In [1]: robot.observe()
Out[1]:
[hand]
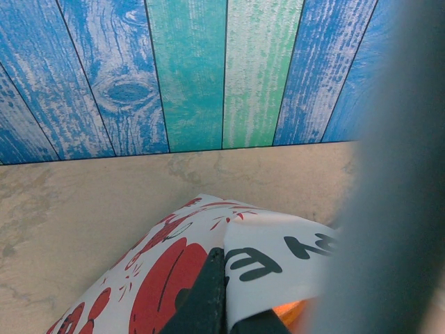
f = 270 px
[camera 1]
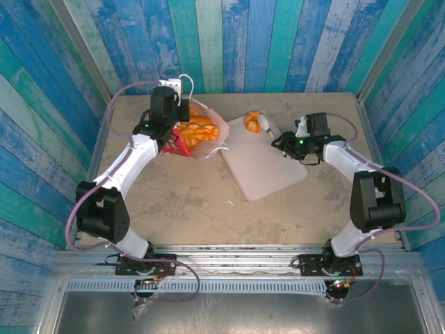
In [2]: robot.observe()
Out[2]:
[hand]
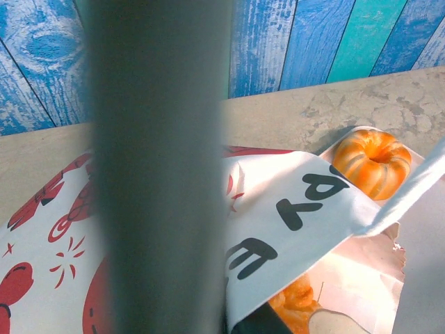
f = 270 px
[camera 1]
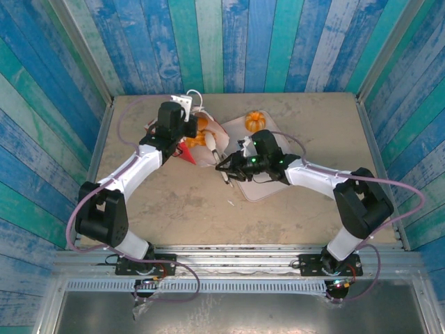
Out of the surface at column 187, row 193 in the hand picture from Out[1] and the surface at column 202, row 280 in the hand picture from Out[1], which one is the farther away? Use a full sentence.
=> Between the surface at column 187, row 193 in the hand picture from Out[1] and the surface at column 202, row 280 in the hand picture from Out[1], the more distant from the lens is the surface at column 187, row 193 in the hand picture from Out[1].
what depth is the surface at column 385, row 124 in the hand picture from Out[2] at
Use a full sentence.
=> The depth of the surface at column 385, row 124 in the hand picture from Out[2] is 43.0 cm.
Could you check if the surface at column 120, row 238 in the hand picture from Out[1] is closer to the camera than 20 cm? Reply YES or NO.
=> NO
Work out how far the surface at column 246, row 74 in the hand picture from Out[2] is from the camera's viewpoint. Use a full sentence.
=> Looking through the camera, the surface at column 246, row 74 in the hand picture from Out[2] is about 44.9 cm away.
